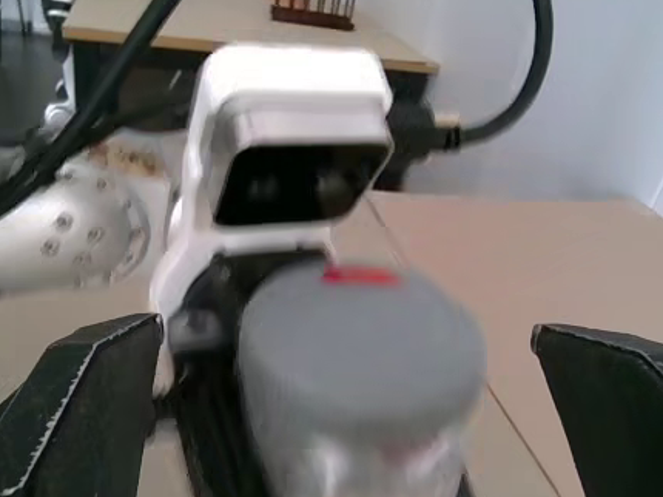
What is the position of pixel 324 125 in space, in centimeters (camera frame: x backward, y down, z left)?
(-14.2, -2.8, 0.2)

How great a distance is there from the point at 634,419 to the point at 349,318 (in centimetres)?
5.3

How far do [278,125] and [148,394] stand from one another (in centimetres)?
7.0

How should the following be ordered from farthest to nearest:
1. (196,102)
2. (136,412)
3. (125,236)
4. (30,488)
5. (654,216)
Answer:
(654,216) → (125,236) → (196,102) → (136,412) → (30,488)

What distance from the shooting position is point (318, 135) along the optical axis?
14.0cm

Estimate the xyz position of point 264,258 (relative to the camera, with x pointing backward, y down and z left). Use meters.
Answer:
(-0.174, 0.003, 0.019)

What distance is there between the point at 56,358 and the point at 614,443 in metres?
0.073

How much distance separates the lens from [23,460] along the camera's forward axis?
0.058 m

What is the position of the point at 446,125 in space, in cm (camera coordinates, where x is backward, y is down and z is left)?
(-17.0, -3.3, -3.1)

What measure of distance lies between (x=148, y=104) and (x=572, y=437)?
0.466 feet

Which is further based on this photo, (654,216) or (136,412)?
(654,216)

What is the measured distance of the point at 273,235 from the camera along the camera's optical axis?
17.2 cm

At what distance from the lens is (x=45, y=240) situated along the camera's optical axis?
22.9 centimetres

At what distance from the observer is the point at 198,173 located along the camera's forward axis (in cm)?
16.0

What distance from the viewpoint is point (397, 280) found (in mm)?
134

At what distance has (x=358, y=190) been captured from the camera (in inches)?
6.39

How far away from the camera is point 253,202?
0.156 m

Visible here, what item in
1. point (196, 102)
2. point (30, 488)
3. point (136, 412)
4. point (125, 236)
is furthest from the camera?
point (125, 236)

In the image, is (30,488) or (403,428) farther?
(403,428)

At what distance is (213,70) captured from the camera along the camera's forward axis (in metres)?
0.141

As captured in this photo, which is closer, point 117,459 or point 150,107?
point 117,459

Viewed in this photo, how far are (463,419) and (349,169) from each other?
72 mm
